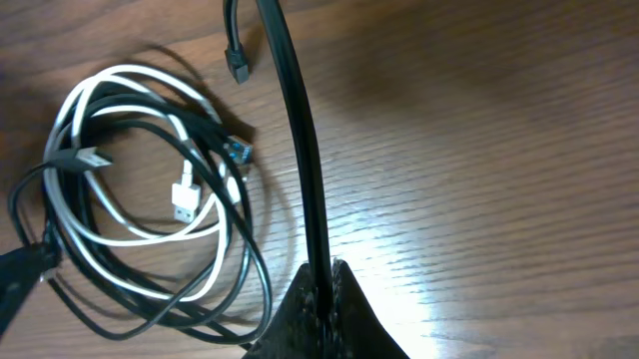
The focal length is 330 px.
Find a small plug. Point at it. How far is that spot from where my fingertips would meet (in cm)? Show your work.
Where the fingertips would meet: pixel (315, 296), depth: about 9.5 cm
Small plug: pixel (236, 58), depth: about 16.0 cm
Forward = object depth - fingertip depth = 16.0 - 9.5 = 6.5 cm
Right of the fingertips: about -4.0 cm
Down from the fingertips: about -9.4 cm
Distance = sqrt(forward^2 + right^2 + down^2) = sqrt(6.5^2 + (-4.0)^2 + (-9.4)^2) = 12.1 cm
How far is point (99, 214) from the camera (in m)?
0.20
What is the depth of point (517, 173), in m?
0.16
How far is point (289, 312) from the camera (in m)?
0.07
